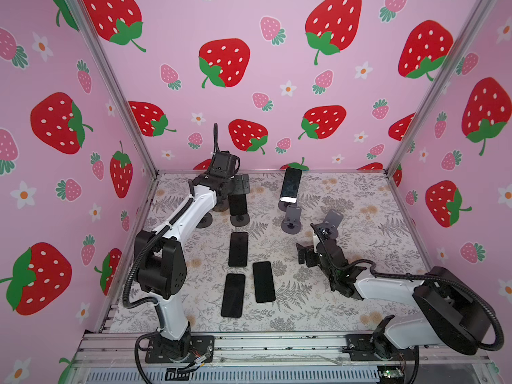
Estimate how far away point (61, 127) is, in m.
0.692
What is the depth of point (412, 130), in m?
1.063
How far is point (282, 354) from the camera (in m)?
0.747
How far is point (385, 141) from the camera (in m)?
1.137
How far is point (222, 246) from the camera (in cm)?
98.0
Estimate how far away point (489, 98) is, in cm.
73.1
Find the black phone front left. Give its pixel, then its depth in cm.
(238, 243), 96.6 cm
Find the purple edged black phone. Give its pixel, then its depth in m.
(234, 294), 0.863 m
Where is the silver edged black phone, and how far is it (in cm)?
(262, 278), 88.2 cm
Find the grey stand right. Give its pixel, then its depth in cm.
(334, 218), 95.1 cm
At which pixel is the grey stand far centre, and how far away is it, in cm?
(284, 205), 110.6 cm
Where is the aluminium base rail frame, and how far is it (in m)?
(107, 358), 0.741 m
